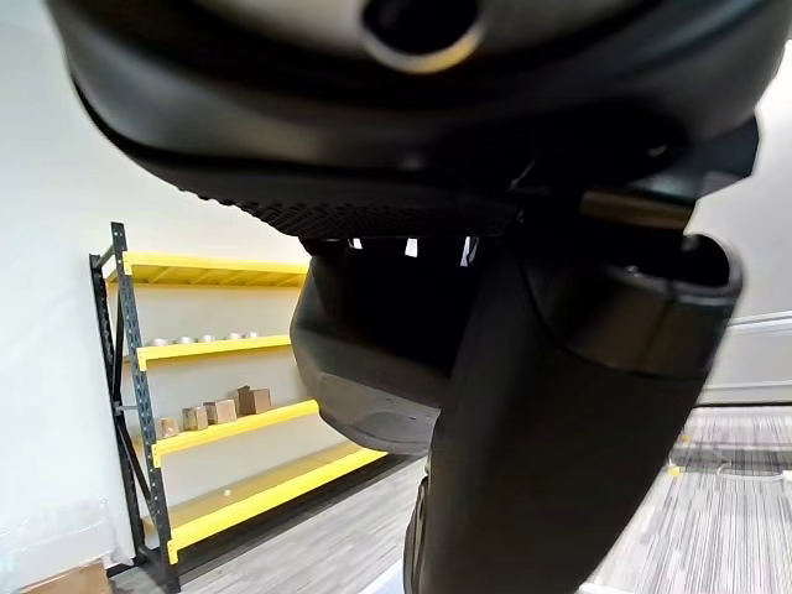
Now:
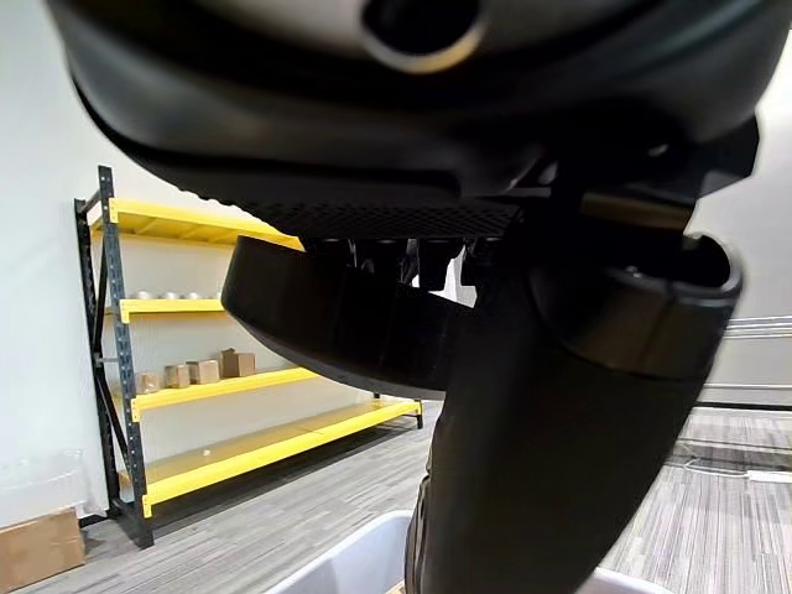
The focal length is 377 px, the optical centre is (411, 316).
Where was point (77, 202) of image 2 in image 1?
[92, 257]
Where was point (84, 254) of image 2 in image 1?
[101, 306]
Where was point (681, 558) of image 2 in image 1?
[723, 570]
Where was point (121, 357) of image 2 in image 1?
[140, 404]
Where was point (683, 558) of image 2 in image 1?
[726, 570]
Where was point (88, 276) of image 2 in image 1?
[105, 327]
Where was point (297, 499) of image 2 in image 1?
[321, 535]
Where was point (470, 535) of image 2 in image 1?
on the gripper
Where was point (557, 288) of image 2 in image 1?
on the gripper
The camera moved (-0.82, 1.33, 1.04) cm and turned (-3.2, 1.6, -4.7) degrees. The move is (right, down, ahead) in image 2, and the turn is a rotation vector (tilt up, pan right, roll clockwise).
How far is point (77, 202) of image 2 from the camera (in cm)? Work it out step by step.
Same point in image 1: (92, 257)
Lens distortion: small
With the camera's turn undone = (92, 257) rotated by (3.2, -1.6, 4.7) degrees = (76, 206)
Shift in y = 206 − 202 = 4 px, too small to triangulate
Depth ≈ 163.2 cm
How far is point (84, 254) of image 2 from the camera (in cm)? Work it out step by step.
Same point in image 1: (101, 306)
Lens distortion: small
With the camera's turn undone = (101, 306) rotated by (3.2, -1.6, 4.7) degrees = (84, 258)
Shift in y = 258 − 254 = 4 px, too small to triangulate
Depth ≈ 162.7 cm
